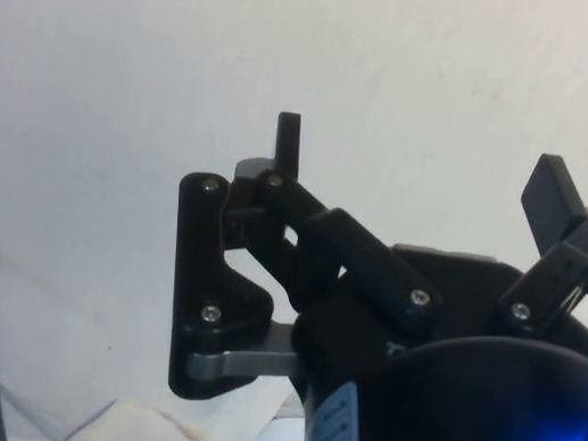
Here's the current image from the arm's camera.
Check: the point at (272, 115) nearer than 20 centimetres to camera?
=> no
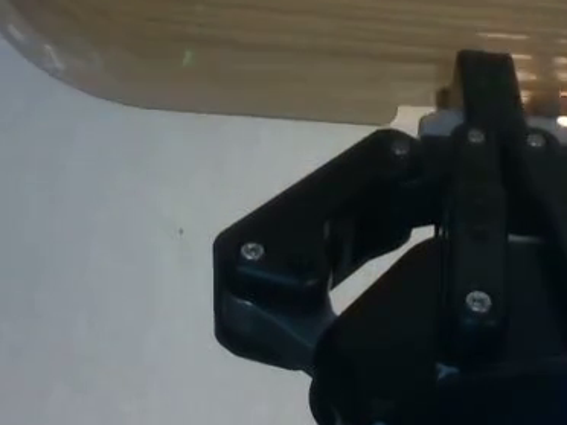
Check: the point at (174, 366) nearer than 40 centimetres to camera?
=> no
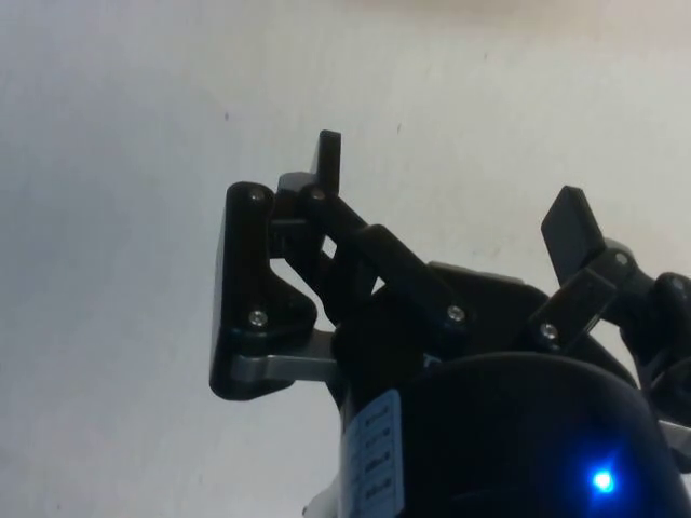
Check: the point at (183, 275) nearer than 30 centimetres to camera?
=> no
